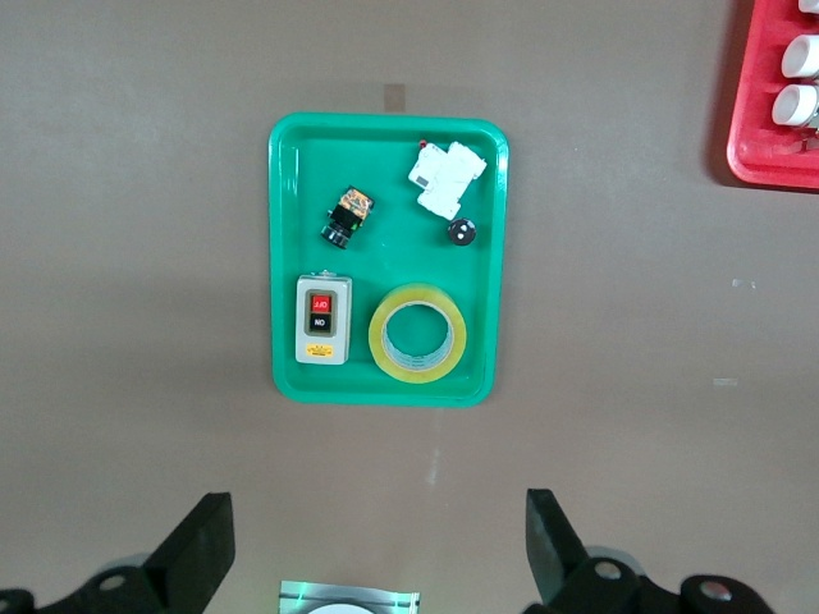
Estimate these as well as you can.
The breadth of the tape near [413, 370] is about 0.11 metres.
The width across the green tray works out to 0.26 metres.
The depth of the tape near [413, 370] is 0.57 metres.
